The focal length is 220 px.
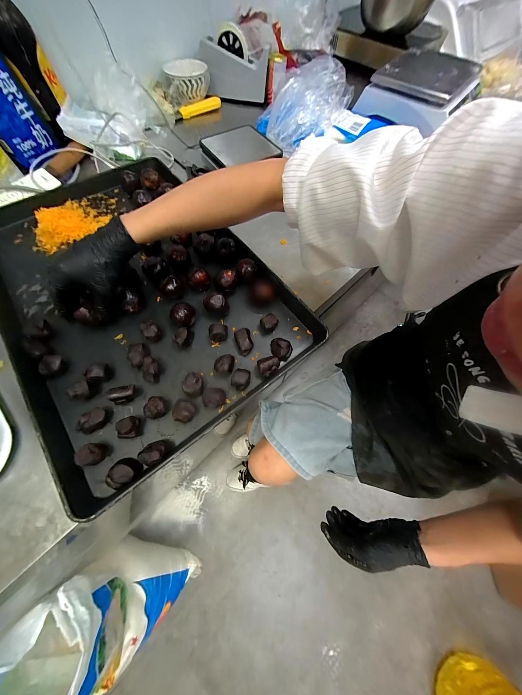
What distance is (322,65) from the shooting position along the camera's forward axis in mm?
484

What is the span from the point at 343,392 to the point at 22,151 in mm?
898

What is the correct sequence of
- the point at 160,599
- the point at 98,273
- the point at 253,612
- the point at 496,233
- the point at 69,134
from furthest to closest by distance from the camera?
the point at 253,612, the point at 160,599, the point at 69,134, the point at 98,273, the point at 496,233

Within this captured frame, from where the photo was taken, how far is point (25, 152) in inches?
19.62

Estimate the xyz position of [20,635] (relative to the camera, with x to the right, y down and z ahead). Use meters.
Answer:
(-0.442, 0.530, 0.408)

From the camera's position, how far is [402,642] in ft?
2.454

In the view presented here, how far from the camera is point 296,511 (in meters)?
0.913

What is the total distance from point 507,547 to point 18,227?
0.997 meters

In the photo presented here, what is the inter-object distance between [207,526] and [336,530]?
68.4cm

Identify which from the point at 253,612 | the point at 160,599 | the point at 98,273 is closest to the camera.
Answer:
the point at 98,273

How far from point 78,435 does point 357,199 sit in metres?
0.448

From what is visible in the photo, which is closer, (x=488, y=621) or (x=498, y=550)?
(x=498, y=550)

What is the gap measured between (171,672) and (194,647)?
0.100 m

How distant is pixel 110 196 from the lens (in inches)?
19.12

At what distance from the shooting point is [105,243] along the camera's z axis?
0.286 m

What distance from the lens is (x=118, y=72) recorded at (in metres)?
0.500

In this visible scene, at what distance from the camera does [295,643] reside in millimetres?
742

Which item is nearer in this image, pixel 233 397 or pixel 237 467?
pixel 233 397

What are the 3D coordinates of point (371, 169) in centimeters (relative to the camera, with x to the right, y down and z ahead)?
(11.2, -18.2, 22.5)

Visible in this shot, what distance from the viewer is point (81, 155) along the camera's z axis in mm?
510

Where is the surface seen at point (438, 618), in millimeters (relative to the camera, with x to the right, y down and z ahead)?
(639, 975, 796)

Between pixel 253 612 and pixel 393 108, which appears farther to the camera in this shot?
pixel 253 612

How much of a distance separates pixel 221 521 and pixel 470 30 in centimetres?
198.7
